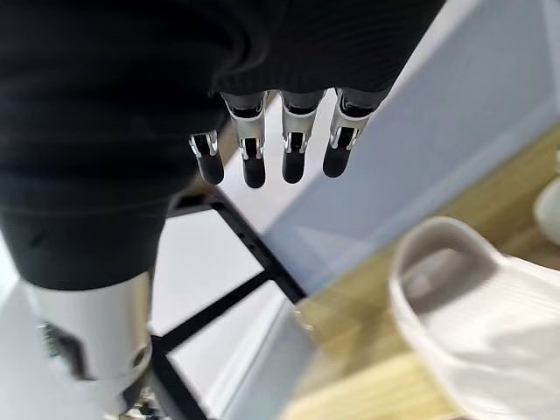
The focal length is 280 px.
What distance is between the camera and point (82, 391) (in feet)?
0.285

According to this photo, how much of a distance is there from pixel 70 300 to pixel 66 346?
0.057ft

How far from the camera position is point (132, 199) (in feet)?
0.204

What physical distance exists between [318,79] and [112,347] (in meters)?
0.097

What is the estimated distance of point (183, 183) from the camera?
0.067m

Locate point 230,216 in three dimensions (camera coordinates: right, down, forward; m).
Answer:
(-0.096, -0.018, 0.733)

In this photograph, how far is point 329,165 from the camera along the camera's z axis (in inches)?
7.02

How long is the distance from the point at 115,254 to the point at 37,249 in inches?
0.63

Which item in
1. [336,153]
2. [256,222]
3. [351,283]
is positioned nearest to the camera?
[336,153]

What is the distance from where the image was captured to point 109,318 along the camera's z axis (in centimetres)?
7.9

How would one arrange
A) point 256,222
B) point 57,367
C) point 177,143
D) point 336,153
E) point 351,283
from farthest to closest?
point 256,222 > point 351,283 > point 336,153 > point 57,367 > point 177,143

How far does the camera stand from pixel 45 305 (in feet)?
0.242

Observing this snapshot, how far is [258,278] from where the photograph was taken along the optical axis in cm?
69.4

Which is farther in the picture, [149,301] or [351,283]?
[351,283]

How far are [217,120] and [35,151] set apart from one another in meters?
0.035

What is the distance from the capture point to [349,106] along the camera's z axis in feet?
0.408

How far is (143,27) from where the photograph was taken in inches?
1.71

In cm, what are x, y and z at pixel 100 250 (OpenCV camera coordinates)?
(-4.1, 0.7, 6.8)

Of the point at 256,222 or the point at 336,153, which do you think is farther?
the point at 256,222

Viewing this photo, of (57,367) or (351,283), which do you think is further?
(351,283)

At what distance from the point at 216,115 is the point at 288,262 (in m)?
0.681

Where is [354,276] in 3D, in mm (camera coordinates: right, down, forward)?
(165, 99, 518)

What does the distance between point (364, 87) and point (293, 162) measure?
0.109 metres
